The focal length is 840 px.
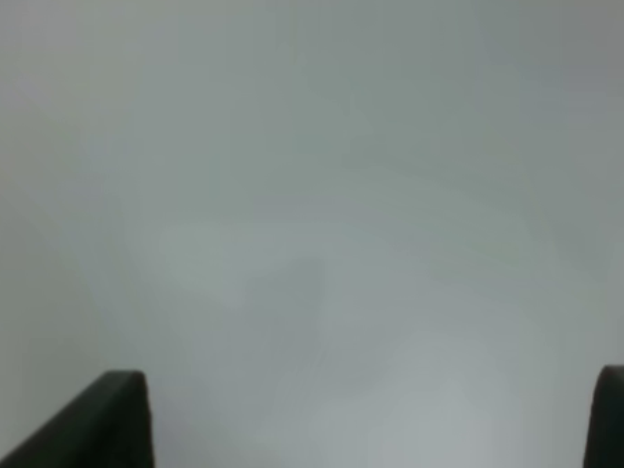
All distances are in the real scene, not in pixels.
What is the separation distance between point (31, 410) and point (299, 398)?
8.1 cm

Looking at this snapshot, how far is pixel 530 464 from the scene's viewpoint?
268 mm

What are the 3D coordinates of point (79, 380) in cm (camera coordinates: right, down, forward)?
(-6.9, 4.4, 25.7)

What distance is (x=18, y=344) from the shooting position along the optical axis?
0.252 m

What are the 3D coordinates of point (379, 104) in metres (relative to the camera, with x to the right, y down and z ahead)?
(0.018, -0.035, 0.228)

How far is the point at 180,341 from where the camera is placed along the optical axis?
0.252 metres

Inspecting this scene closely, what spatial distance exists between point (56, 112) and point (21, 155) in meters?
0.016

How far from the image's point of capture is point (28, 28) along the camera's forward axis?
22.1 centimetres

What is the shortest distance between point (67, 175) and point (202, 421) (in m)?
0.085

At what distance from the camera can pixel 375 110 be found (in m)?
0.229

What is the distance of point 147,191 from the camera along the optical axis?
236 mm

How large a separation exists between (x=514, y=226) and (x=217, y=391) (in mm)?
101

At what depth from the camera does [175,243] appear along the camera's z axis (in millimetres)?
242

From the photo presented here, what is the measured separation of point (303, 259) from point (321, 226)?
0.038ft

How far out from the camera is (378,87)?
227mm

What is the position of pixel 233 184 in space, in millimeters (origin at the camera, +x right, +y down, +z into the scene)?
(-22, -14, 235)

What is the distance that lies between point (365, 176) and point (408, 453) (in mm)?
92

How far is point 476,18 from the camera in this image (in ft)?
0.726
